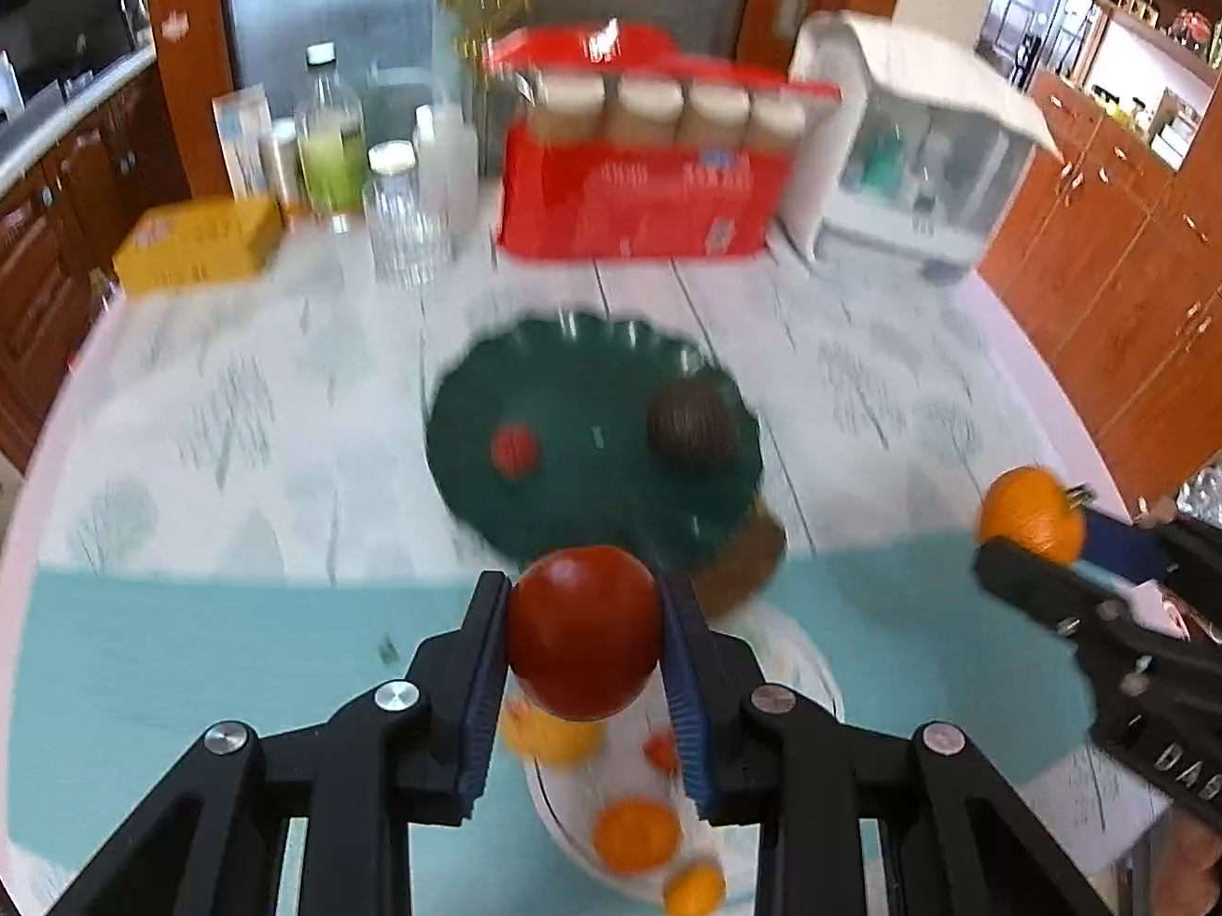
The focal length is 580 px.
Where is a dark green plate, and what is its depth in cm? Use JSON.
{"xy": [580, 380], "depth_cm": 45.1}
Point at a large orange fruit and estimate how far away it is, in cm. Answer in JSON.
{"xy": [1032, 510], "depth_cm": 12.8}
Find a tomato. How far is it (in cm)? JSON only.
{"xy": [586, 606], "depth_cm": 10.3}
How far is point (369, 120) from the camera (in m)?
0.54
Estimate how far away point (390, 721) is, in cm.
6.9
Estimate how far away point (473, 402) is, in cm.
41.8
